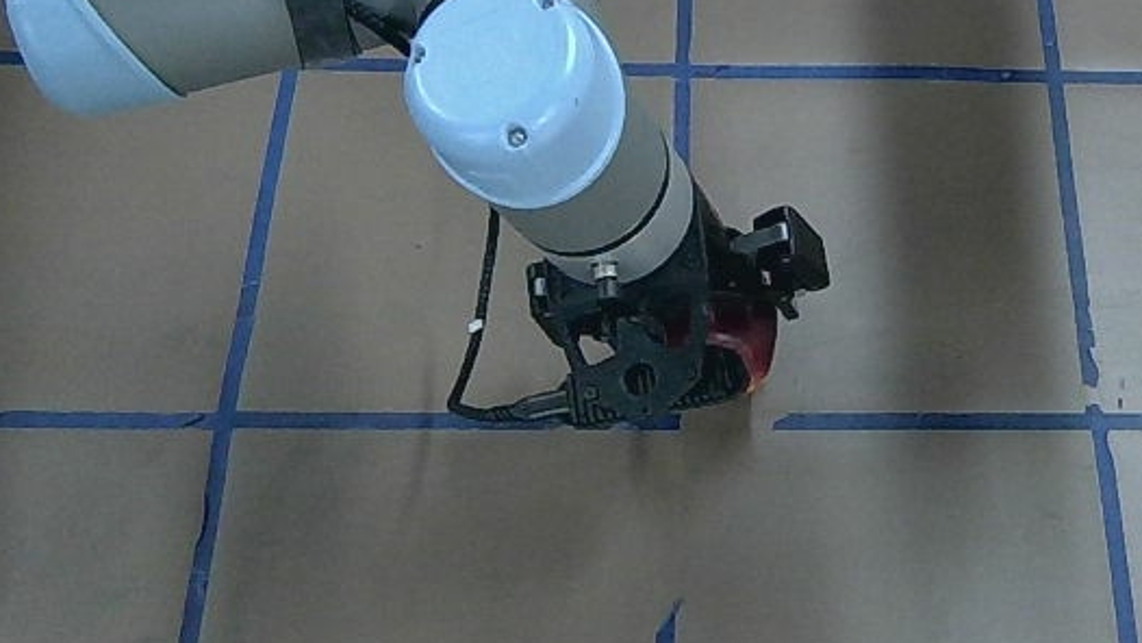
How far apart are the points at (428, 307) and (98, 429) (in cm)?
18.8
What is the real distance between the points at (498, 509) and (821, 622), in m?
0.186
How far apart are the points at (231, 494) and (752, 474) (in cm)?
28.2
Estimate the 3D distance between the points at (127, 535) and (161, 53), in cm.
33.5
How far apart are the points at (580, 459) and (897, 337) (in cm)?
19.6
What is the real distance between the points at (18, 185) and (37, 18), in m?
0.378
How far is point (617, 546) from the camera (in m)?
0.816
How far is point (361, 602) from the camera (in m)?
0.796
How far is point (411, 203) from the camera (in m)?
0.913
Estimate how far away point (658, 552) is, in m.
0.816
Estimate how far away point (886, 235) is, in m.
0.916
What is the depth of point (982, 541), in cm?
82.8
